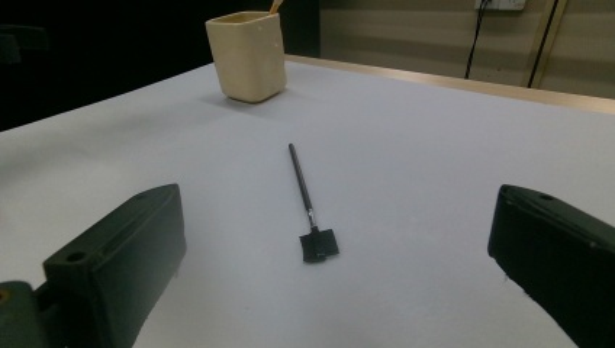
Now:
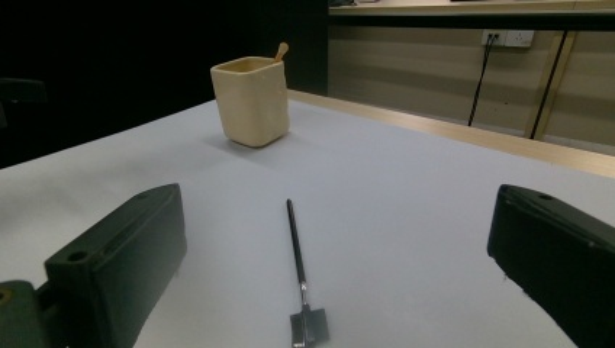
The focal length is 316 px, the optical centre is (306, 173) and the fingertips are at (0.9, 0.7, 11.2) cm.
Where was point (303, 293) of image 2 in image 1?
[311, 218]
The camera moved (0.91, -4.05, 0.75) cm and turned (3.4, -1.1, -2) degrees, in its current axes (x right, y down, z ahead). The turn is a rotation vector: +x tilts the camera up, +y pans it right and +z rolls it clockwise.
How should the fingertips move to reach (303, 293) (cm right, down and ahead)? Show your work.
Same point in image 1: (311, 218)
Lens distortion: small
With the camera's turn undone = (311, 218) rotated by (-3.4, 1.1, 2) degrees = (315, 238)
Parallax in y = 238 - 293 = -55 px
Pixels from centre = 238 - 173 = 65 px
Depth = (focal length · move down - pixels from centre · move ahead) / parallax = (316 · (-4.05) - 65 · 0.75) / (-55) = (-1279.8 - 48.75) / (-55) = -1328.55 / (-55) = 24.2 cm
Right of the camera = (x - centre x) · depth / focal length = (303 - 306) · 24.2 / 316 = -0.2 cm
Down from the camera = (y - centre y) · depth / focal length = (293 - 173) · 24.2 / 316 = 9.2 cm
From the fingertips = (right, down, depth) - fingertips = (-0.2, 9.2, 24.2) - (0.9, 0.7, 11.2) = (-1.1, 8.5, 13.0) cm
Between the fingers? no
